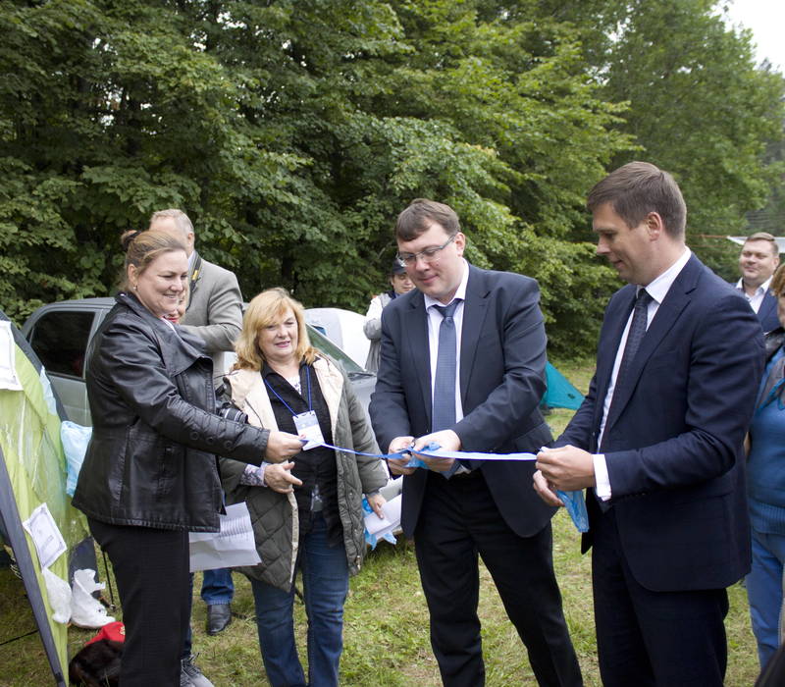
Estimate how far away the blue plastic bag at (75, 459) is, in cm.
351.6
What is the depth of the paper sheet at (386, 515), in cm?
338.1
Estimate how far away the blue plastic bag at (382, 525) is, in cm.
340.0
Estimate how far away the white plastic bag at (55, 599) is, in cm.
290.0
